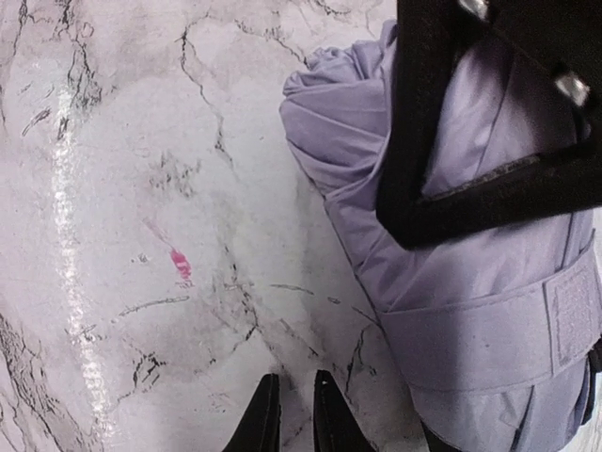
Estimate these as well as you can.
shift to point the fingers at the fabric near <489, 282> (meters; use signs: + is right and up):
(0.045, 0.046)
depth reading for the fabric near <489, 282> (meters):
0.066
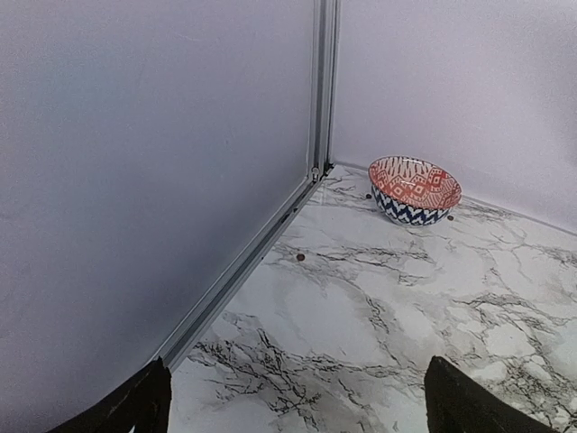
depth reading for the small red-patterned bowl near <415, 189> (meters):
0.379
